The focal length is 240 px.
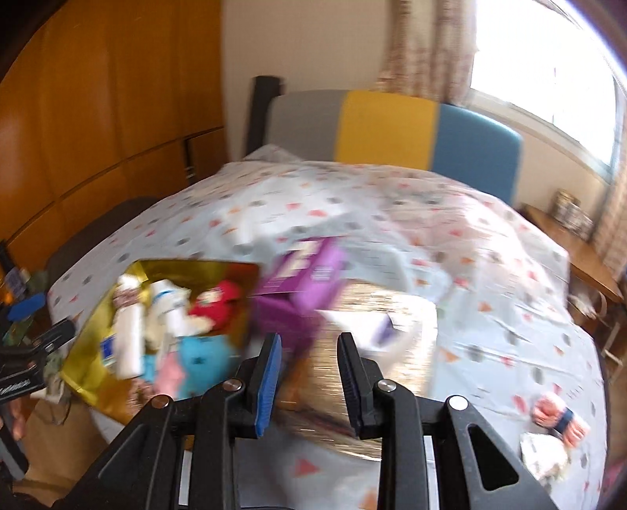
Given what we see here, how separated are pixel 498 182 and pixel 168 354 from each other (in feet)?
3.59

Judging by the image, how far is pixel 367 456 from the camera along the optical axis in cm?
17.7

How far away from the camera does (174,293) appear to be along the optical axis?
0.29 metres

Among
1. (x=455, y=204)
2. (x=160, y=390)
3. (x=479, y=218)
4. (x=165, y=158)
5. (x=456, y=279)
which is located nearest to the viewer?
(x=160, y=390)

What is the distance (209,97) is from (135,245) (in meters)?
1.19

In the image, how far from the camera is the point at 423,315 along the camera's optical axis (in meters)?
0.23

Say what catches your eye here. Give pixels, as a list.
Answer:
- white crumpled cloth (544, 452)

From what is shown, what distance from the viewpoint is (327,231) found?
0.55 metres

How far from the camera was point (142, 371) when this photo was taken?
216 mm

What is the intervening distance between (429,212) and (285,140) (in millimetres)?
750

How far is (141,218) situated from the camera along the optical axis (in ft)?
2.15

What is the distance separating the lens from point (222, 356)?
23.4cm

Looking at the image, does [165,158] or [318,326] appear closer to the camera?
[318,326]

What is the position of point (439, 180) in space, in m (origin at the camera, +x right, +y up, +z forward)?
(0.441, 0.269, 0.740)

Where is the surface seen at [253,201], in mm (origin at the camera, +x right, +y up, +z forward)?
(-156, 142, 611)

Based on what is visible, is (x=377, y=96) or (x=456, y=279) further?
(x=377, y=96)

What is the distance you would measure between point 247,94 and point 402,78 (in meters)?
0.92

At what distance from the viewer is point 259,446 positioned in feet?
0.65
